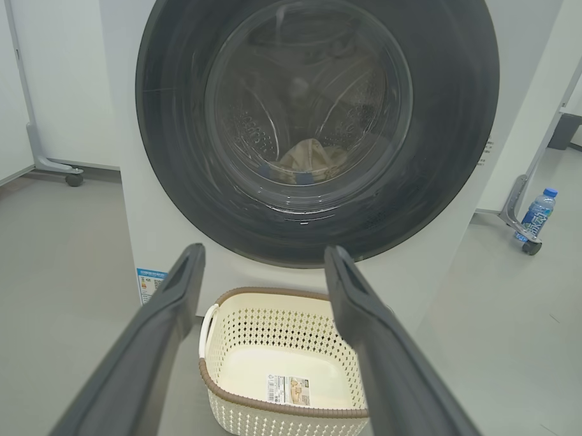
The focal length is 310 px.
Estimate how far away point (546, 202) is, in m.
1.075
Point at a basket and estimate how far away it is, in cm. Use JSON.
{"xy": [276, 357], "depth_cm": 61.5}
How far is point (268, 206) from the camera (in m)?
0.522
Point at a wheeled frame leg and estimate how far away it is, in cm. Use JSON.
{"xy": [531, 247], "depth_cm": 104.3}
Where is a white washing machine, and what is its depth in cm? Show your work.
Location: (305, 94)
Endpoints: (120, 158), (494, 158)
Size in pixels = 494 - 120 = 374 px
Physical size ≈ 57.6 cm
Depth = focal length × physical size / size in pixels = 310 × 57.6 / 374 = 47.7 cm
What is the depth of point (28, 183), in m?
1.166
